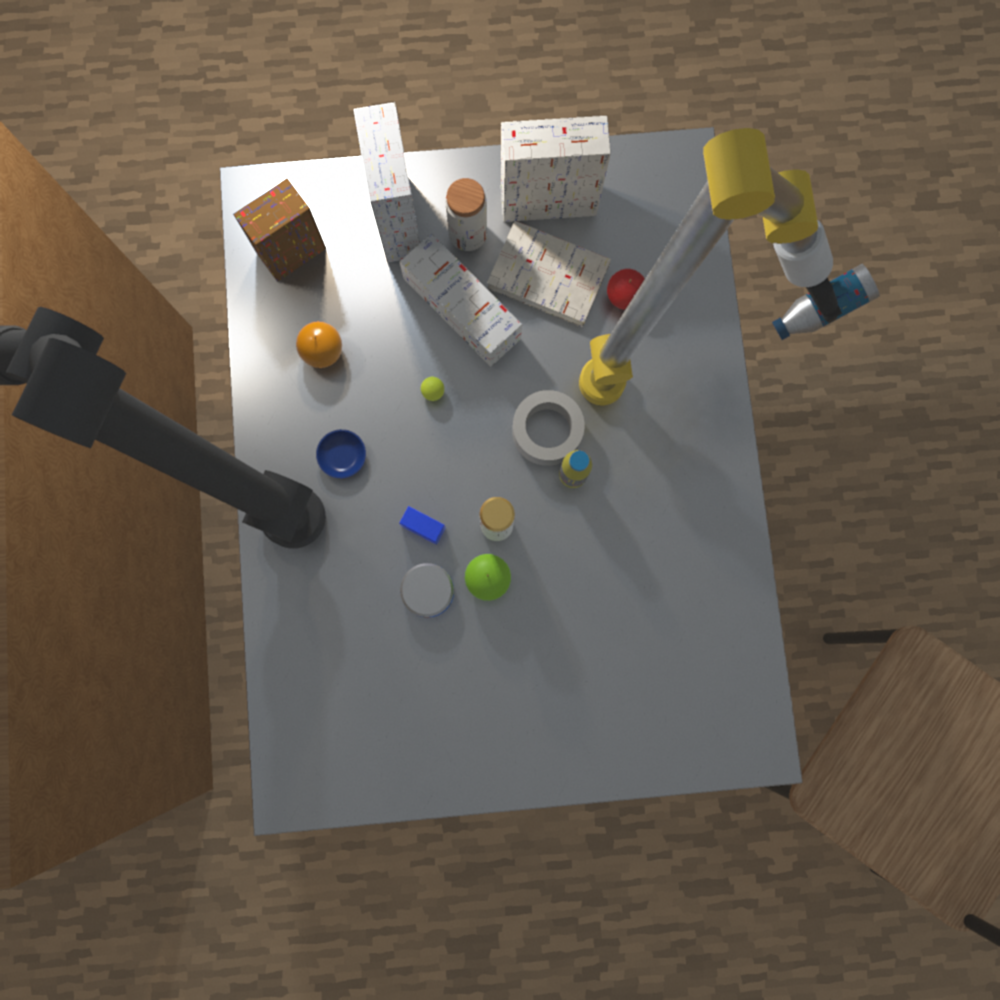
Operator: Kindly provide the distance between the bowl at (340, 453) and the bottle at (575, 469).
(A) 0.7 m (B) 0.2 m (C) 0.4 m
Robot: (C)
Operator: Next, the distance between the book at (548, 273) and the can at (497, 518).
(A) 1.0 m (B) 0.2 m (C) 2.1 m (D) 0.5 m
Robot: (D)
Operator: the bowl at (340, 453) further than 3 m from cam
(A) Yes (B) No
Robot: (B)
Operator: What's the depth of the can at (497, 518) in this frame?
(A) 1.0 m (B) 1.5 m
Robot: (B)
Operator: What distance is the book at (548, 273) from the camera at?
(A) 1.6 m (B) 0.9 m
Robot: (A)
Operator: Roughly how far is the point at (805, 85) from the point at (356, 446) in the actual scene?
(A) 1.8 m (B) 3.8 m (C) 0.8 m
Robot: (A)
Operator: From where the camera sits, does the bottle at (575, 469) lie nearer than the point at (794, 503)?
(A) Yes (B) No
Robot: (A)
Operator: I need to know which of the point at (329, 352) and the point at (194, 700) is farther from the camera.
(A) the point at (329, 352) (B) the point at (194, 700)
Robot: (B)
